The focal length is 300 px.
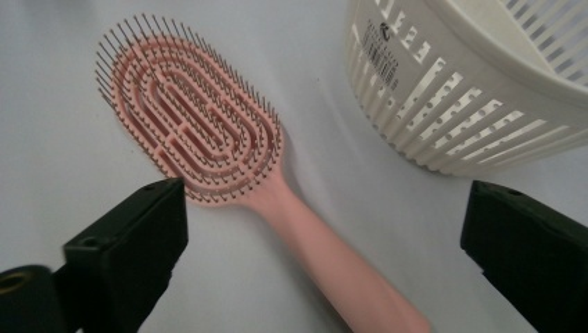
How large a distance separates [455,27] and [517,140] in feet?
0.193

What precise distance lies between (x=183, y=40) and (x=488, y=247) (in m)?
0.196

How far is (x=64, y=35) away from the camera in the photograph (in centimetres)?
20.8

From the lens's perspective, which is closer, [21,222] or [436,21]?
[436,21]

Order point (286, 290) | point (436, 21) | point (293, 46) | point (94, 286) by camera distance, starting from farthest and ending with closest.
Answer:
point (293, 46) → point (286, 290) → point (436, 21) → point (94, 286)

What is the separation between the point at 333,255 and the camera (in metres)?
0.145

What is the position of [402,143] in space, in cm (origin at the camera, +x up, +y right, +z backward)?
(1.3, 6.2, -17.0)

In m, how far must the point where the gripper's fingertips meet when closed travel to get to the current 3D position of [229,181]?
0.066

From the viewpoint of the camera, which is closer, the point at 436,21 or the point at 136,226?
the point at 136,226

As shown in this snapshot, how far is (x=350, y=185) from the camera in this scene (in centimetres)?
18.1

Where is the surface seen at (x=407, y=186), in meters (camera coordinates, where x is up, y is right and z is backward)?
(-0.012, 0.068, -0.181)

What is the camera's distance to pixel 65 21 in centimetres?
21.1

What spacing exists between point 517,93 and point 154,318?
0.188 m

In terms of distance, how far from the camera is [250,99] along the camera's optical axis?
0.190 meters

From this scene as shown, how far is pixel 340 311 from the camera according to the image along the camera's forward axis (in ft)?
0.478

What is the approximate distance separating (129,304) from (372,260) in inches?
5.23

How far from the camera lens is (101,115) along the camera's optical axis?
0.190m

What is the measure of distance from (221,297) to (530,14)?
263mm

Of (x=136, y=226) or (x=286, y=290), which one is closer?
(x=136, y=226)

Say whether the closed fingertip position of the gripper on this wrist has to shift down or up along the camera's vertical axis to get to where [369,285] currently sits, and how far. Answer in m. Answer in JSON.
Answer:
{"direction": "down", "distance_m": 0.049}

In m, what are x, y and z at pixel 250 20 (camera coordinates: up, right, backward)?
(0.105, -0.031, -0.216)

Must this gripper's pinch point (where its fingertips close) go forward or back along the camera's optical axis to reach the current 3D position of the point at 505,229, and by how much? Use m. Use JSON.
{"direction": "back", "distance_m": 0.037}

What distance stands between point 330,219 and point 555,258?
11.7 cm

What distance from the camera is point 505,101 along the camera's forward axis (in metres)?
0.103

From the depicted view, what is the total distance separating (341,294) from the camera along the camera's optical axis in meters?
0.142

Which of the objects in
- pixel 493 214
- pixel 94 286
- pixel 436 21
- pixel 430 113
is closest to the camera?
pixel 94 286

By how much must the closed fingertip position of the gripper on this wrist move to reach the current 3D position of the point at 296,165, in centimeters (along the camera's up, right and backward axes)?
(0.7, -0.7, -7.1)
